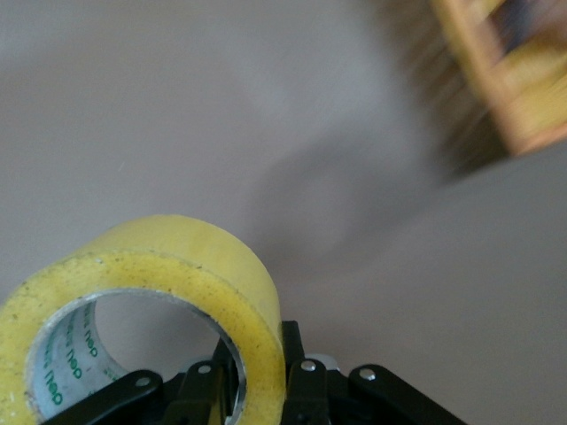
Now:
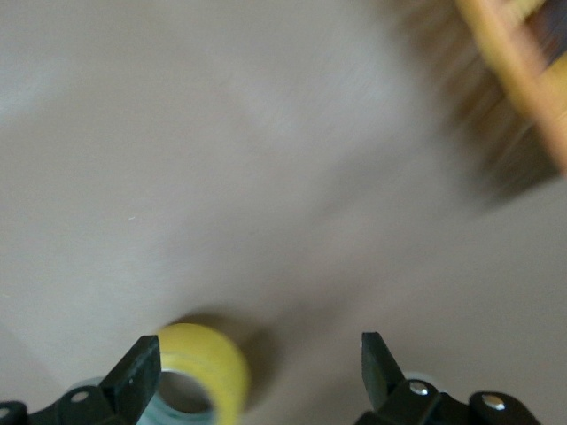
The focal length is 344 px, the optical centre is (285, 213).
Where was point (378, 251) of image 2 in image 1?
[349, 214]
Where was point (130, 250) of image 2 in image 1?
[115, 197]
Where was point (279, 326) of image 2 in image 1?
hidden
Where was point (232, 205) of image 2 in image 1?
[218, 162]
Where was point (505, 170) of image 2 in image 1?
[463, 149]
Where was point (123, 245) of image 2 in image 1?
[109, 192]
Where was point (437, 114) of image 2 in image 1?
[408, 94]
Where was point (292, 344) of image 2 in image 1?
hidden
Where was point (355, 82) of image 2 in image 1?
[339, 59]
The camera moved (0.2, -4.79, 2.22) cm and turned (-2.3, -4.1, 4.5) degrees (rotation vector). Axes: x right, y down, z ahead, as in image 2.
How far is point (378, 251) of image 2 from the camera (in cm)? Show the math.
In image 1: (349, 214)
Lens distortion: small
Corrected for the turn = (349, 214) rotated by (2.3, 4.1, -4.5) degrees = (374, 194)
Disparity in y = 194 - 251 = -57 px
Pixels from centre = 194 - 213 = -19 px
Depth = (focal length * move down - pixels from centre * move ahead) / disparity = (344 * (-4.79) - (-19) * 2.22) / (-57) = (-1647.76 - (-42.18)) / (-57) = -1605.58 / (-57) = 28.2 cm
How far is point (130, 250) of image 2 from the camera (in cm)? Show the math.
In image 1: (115, 197)
Lens distortion: small
Corrected for the turn = (115, 197) rotated by (2.3, 4.1, -4.5) degrees = (143, 196)
Disparity in y = 196 - 250 = -54 px
Pixels from centre = 196 - 213 = -17 px
Depth = (focal length * move down - pixels from centre * move ahead) / disparity = (344 * (-4.79) - (-17) * 2.22) / (-54) = (-1647.76 - (-37.74)) / (-54) = -1610.02 / (-54) = 29.8 cm
